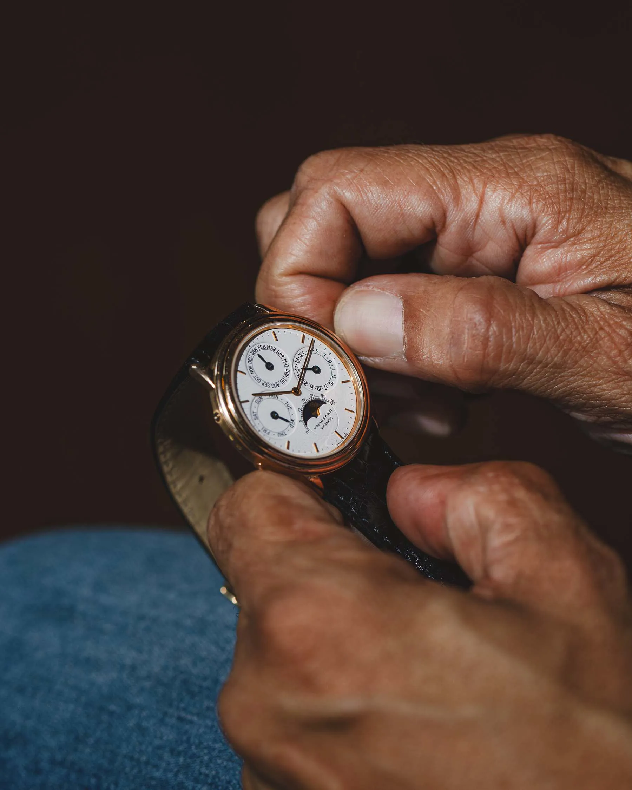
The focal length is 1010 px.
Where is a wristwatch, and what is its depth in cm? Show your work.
Position in the image: (280, 426)
Endpoints: (185, 362), (467, 580)
Size in the image = √((467 − 185)² + (580 − 362)²) = 356 px
Actual size ≈ 8.1 cm
Distance = focal length × actual size ÷ size in the image = 1010 × 8.1 ÷ 356 = 23.0 cm
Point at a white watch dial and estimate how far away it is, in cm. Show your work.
Position in the image: (297, 390)
Endpoints: (251, 336), (344, 444)
Size in the image = √((344 − 251)² + (444 − 336)²) = 143 px
Actual size ≈ 3.2 cm
Distance = focal length × actual size ÷ size in the image = 1010 × 3.2 ÷ 143 = 22.6 cm
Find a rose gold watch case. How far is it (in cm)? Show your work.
Position in the image: (240, 423)
Endpoints: (221, 344), (348, 461)
Size in the image = √((348 − 221)² + (461 − 344)²) = 173 px
Actual size ≈ 3.8 cm
Distance = focal length × actual size ÷ size in the image = 1010 × 3.8 ÷ 173 = 22.2 cm
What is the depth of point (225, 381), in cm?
21.9
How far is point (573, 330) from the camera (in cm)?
20.8
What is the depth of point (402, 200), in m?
0.23
